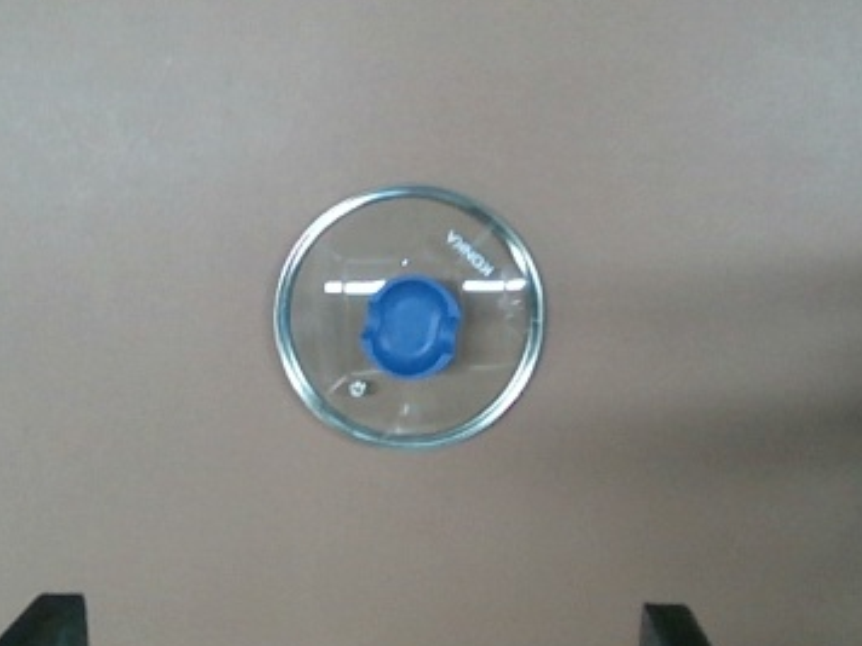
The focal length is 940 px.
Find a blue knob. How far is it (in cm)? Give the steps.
Location: (412, 315)
Edge pixels: (399, 377), (425, 276)
Size in pixels = √((425 - 399)² + (377 - 276)²) = 104 px
Actual size ≈ 6.1 cm
Depth = focal length × actual size / size in pixels = 940 × 6.1 / 104 = 55.1 cm
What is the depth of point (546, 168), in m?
0.60
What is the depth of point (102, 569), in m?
0.62
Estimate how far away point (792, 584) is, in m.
0.64
